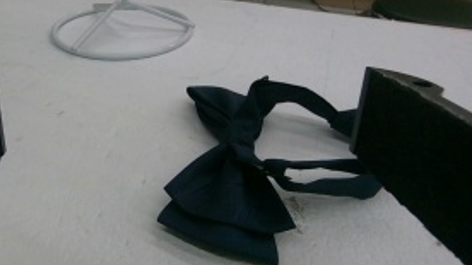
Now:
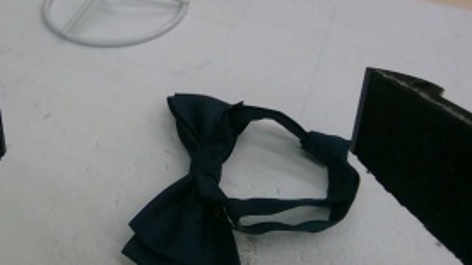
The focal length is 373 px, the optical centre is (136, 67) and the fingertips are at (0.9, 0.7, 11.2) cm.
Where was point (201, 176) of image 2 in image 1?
[236, 145]
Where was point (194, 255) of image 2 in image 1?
[241, 215]
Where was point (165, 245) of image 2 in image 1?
[207, 208]
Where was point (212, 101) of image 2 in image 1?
[232, 93]
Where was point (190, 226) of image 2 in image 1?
[232, 188]
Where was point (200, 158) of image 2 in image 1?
[231, 131]
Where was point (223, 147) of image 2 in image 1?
[252, 123]
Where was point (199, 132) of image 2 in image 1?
[225, 109]
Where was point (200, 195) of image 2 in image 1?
[238, 159]
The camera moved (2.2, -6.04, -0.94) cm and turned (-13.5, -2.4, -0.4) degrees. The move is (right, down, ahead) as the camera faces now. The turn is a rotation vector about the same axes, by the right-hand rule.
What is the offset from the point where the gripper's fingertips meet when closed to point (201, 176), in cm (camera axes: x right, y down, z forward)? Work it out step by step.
In image 1: (236, 145)
Lens distortion: small
Without the rotation = (236, 145) rotated by (13.5, 2.4, 0.4) degrees = (250, 57)
Parallax in y = 57 - 176 = -119 px
Pixels from centre = 57 - 67 = -10 px
Depth = (focal length × move down - pixels from centre × move ahead) / parallax = (373 × (-6.04) - (-10) × (-0.94)) / (-119) = (-2252.92 - 9.4) / (-119) = -2262.32 / (-119) = 19.0 cm
Right of the camera = (x - centre x) × depth / focal length = (201 - 136) × 19.0 / 373 = 3.3 cm
Down from the camera = (y - centre y) × depth / focal length = (176 - 67) × 19.0 / 373 = 5.6 cm
From the fingertips = (right, down, depth) - fingertips = (3.3, 5.6, 19.0) - (0.9, 0.7, 11.2) = (2.4, 4.9, 7.8) cm
Is that point where the fingertips would close? no
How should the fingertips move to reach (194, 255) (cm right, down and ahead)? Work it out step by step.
In image 1: (241, 215)
Lens distortion: small
Without the rotation = (241, 215) rotated by (13.5, 2.4, 0.4) degrees = (250, 122)
Parallax in y = 122 - 255 = -133 px
Pixels from centre = 122 - 67 = 55 px
Depth = (focal length × move down - pixels from centre × move ahead) / parallax = (373 × (-6.04) - 55 × (-0.94)) / (-133) = (-2252.92 - (-51.7)) / (-133) = -2201.22 / (-133) = 16.6 cm
Right of the camera = (x - centre x) × depth / focal length = (194 - 136) × 16.6 / 373 = 2.6 cm
Down from the camera = (y - centre y) × depth / focal length = (255 - 67) × 16.6 / 373 = 8.4 cm
From the fingertips = (right, down, depth) - fingertips = (2.6, 8.4, 16.6) - (0.9, 0.7, 11.2) = (1.7, 7.7, 5.4) cm
Is that point where the fingertips would close? no
